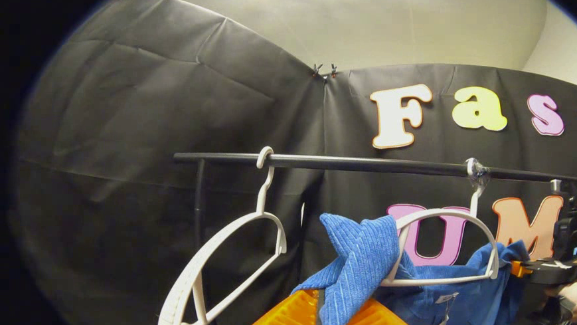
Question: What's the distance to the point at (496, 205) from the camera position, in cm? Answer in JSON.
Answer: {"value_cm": 39.2}

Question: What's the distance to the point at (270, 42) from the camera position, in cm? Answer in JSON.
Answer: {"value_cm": 86.3}

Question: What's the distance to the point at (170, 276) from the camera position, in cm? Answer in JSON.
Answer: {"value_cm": 44.7}

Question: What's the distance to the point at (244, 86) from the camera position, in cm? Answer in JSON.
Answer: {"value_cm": 74.1}

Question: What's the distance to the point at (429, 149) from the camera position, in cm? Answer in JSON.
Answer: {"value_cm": 65.1}

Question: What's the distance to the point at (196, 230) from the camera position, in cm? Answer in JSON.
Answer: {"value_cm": 28.2}

